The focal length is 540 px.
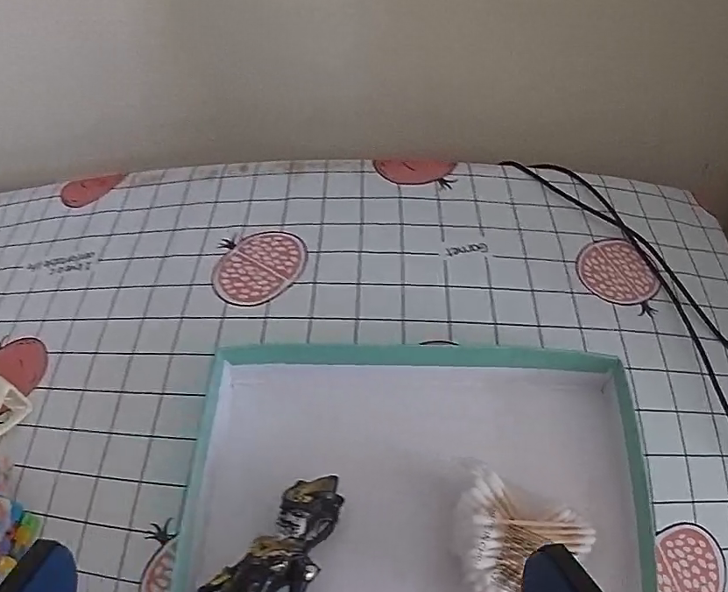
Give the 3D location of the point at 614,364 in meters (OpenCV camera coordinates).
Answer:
(0.137, 0.032, 0.269)

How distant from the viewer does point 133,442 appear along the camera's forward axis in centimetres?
26.7

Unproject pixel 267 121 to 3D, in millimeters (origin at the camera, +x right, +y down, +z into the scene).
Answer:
(-78, -152, 442)

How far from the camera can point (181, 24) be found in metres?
0.38

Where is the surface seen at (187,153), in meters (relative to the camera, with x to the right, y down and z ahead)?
(-0.156, -0.134, 0.462)

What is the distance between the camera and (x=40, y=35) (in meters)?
0.37

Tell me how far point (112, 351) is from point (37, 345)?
63mm

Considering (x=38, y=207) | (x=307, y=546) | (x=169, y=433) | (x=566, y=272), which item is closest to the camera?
(x=307, y=546)

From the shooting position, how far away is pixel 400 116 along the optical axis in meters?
0.43

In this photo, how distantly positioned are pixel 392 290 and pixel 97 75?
0.32 m

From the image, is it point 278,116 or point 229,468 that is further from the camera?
point 278,116

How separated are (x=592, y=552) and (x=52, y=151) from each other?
1.788 feet

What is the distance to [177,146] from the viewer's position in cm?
45.8

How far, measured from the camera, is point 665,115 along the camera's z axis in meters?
0.38

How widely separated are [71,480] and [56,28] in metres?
0.37

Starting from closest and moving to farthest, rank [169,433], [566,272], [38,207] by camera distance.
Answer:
[169,433] < [566,272] < [38,207]

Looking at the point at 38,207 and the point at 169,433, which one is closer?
the point at 169,433

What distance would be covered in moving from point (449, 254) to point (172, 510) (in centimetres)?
23.0

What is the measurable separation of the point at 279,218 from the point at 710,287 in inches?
12.49

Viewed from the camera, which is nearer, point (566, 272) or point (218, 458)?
point (218, 458)

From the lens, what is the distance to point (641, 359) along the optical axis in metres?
0.30

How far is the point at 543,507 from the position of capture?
0.724ft

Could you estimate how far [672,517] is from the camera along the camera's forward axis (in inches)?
9.22
